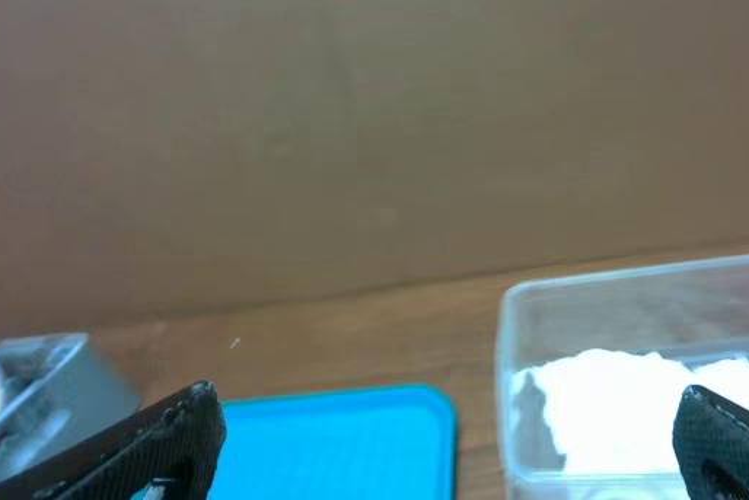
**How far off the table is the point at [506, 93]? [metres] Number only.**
0.232

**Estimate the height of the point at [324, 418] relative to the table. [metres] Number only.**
0.000

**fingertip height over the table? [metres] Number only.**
0.290

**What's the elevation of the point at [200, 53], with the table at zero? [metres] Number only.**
0.347

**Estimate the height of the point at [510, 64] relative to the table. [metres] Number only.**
0.261

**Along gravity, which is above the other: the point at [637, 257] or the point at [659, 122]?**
point at [659, 122]

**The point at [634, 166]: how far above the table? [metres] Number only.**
0.120

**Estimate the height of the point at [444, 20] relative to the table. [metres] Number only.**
0.318

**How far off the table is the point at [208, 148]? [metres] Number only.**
0.243

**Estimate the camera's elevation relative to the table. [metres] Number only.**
0.365

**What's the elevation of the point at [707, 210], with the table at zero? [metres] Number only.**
0.047

